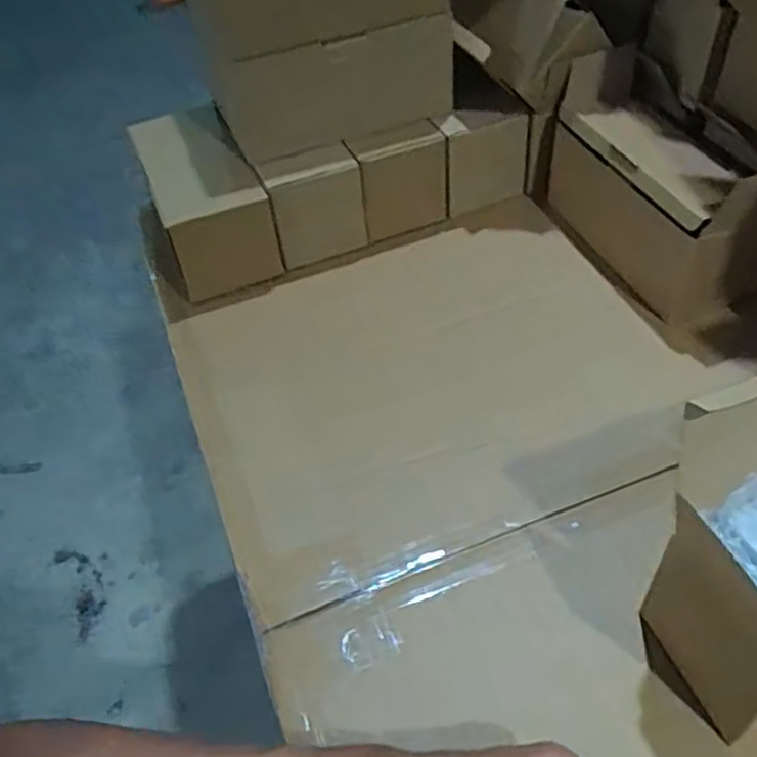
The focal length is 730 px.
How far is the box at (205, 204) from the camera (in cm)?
73.5
